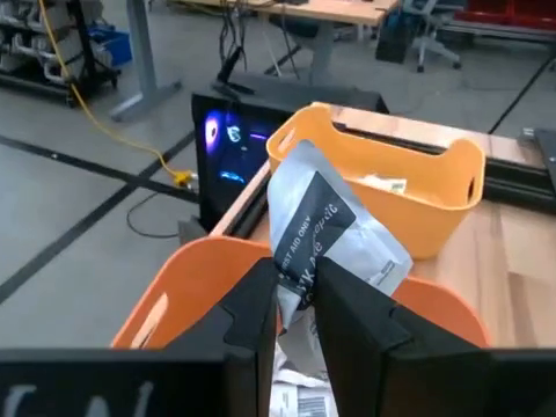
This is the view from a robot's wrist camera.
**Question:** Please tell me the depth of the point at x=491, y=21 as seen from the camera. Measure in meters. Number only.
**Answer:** 3.664

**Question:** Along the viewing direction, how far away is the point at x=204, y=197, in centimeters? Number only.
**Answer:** 135.4

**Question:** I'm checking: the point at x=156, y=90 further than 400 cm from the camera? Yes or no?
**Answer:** No.

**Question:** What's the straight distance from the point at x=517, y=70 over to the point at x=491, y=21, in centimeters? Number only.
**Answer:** 59.2

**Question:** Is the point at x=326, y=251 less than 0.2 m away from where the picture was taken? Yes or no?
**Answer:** Yes.

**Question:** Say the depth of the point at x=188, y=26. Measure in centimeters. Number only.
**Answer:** 404.6

